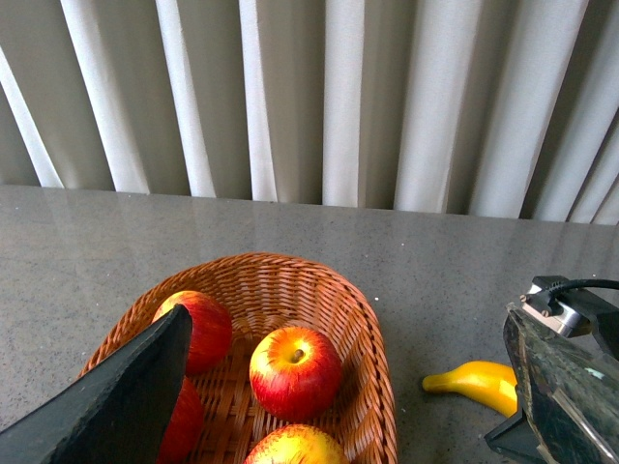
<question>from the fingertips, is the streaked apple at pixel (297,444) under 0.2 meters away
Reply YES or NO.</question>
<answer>YES.</answer>
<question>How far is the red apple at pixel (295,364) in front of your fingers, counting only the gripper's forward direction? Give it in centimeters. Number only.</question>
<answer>12.6</answer>
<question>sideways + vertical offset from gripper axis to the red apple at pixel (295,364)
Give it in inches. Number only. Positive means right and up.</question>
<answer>-0.8, -6.2</answer>
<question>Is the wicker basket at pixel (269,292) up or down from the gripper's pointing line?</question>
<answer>down</answer>
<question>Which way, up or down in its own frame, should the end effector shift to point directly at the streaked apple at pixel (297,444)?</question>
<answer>down</answer>
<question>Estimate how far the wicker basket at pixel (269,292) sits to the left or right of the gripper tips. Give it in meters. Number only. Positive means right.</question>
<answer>-0.053</answer>
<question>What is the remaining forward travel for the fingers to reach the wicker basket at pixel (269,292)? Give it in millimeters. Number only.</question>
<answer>269</answer>
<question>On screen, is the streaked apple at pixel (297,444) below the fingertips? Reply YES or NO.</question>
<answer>YES.</answer>
